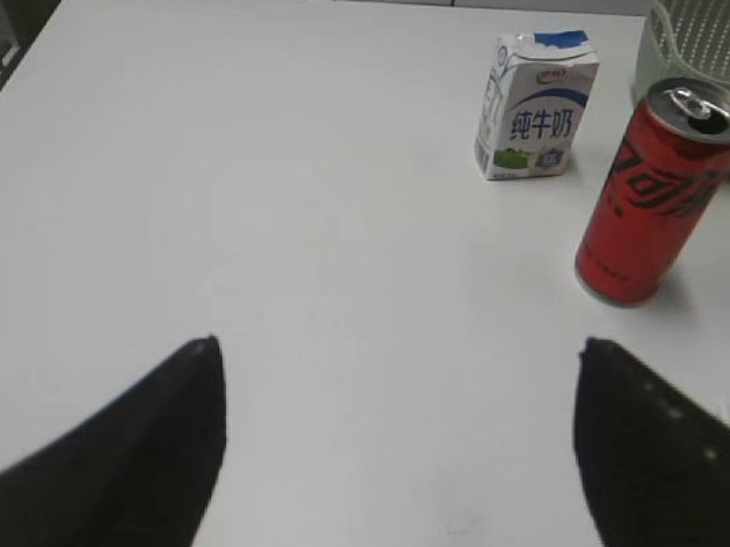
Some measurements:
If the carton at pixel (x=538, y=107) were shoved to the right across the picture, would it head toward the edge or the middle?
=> the edge
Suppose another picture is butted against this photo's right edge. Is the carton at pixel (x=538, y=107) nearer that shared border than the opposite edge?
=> yes
